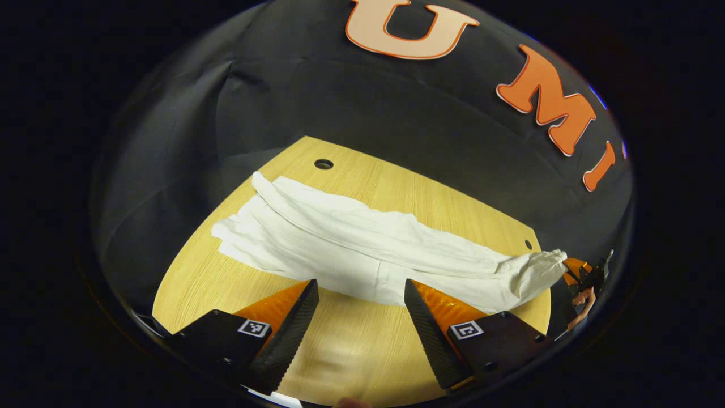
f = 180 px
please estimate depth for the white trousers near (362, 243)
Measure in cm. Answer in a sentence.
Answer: The distance between the camera and the white trousers near (362, 243) comes out to 34.2 centimeters.
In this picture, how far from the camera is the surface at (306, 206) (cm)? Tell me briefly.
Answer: The surface at (306, 206) is at a depth of 37.6 centimeters.
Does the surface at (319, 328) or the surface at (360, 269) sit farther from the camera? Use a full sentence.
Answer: Depth comparison of the surface at (319, 328) and the surface at (360, 269): the farther is the surface at (360, 269).
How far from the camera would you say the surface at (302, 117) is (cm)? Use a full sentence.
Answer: The distance from the camera to the surface at (302, 117) is 51.8 centimeters.
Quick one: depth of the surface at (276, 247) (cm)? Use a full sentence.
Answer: The surface at (276, 247) appears at a camera distance of 28.8 centimeters.
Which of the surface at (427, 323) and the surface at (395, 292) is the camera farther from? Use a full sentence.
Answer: Ranking the surface at (427, 323) and the surface at (395, 292) by depth, the farther comes out as the surface at (395, 292).
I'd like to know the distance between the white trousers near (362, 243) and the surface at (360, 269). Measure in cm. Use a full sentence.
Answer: The distance of the white trousers near (362, 243) from the surface at (360, 269) is about 6.0 centimeters.
